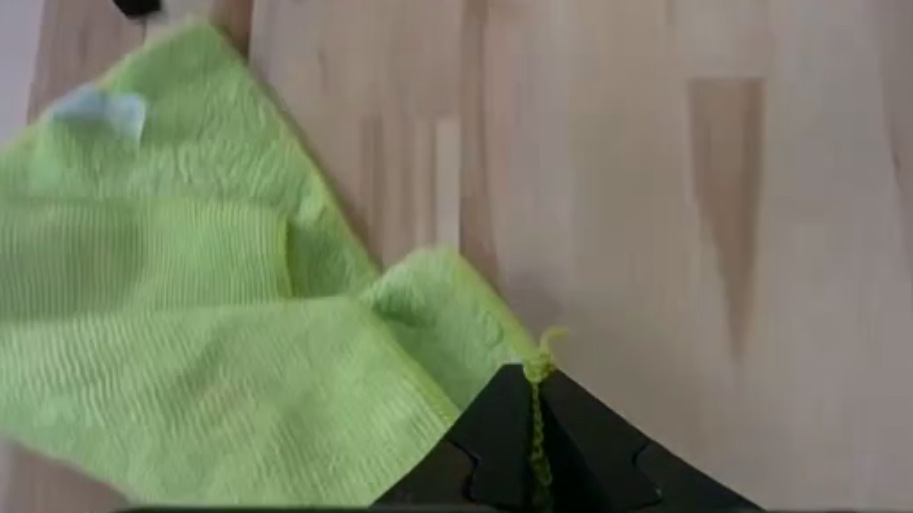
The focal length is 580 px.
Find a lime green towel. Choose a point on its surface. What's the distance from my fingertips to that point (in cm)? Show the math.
Where the fingertips would meet: pixel (539, 396), depth ≈ 11.0 cm
Lime green towel: pixel (167, 326), depth ≈ 19.8 cm
Forward = object depth − fingertip depth = 19.8 − 11.0 = 8.8 cm
Right of the fingertips ≈ -12.0 cm
Down from the fingertips ≈ -0.8 cm
Distance = √(forward² + right² + down²) = √(8.8² + (-12.0)² + (-0.8)²) = 14.9 cm
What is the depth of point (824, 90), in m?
0.244
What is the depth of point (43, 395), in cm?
19.2
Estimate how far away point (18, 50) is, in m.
0.238
